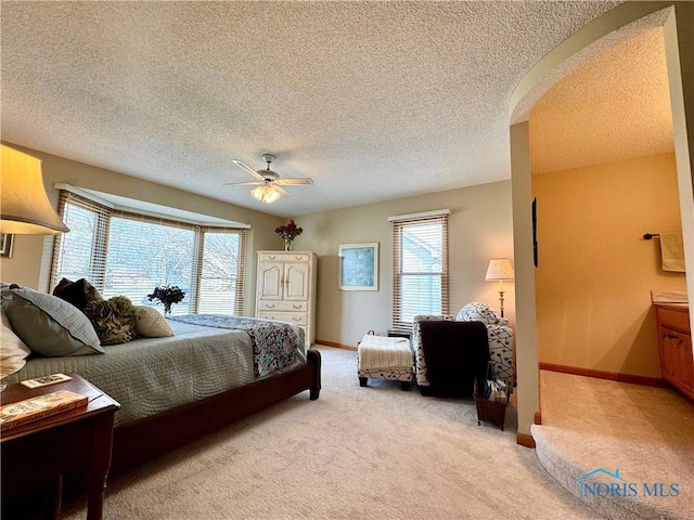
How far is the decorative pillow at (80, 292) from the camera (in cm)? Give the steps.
Edge pixels: (62, 278), (102, 300)
True size ≈ 29.3 cm
Size in pixels = √((102 - 62)² + (300 - 278)²) = 46 px
Focal length ≈ 290 px
Distance = focal length × true size / size in pixels = 290 × 29.3 / 46 = 184.7 cm
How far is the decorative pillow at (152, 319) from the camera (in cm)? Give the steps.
Edge pixels: (136, 329), (173, 330)
True size ≈ 25.6 cm
Size in pixels = √((173 - 136)² + (330 - 329)²) = 37 px
Distance = focal length × true size / size in pixels = 290 × 25.6 / 37 = 200.6 cm
